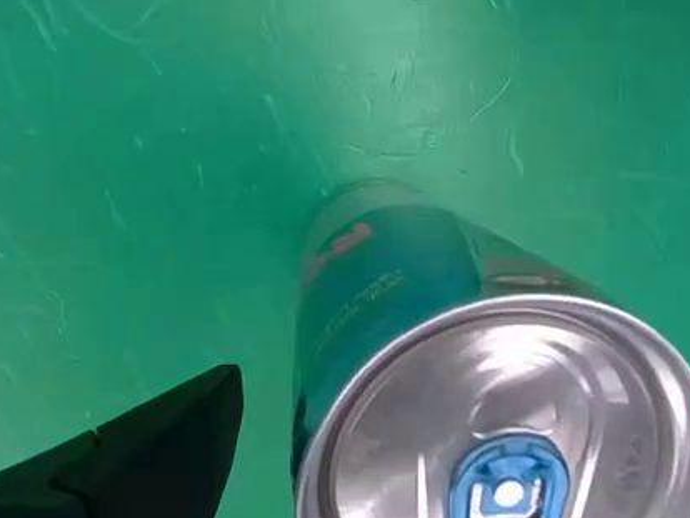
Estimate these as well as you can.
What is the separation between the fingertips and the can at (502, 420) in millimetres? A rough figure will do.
Around 42mm
